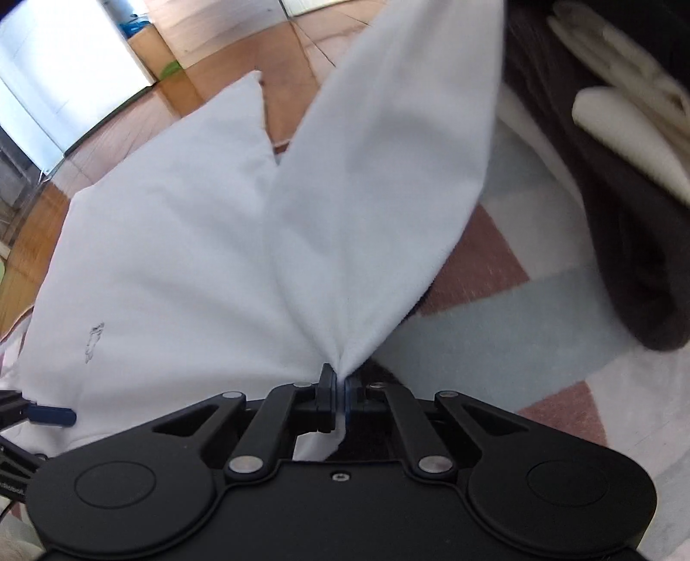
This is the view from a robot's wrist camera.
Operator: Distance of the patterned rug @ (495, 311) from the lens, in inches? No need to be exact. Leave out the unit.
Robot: 6
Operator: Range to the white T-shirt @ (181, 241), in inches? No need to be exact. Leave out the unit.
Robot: 10
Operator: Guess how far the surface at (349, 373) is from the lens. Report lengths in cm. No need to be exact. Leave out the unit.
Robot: 12
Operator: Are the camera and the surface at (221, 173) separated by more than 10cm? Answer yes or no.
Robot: yes
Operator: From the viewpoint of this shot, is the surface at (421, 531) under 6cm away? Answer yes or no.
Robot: yes
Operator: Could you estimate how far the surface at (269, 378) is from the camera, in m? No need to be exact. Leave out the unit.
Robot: 0.15
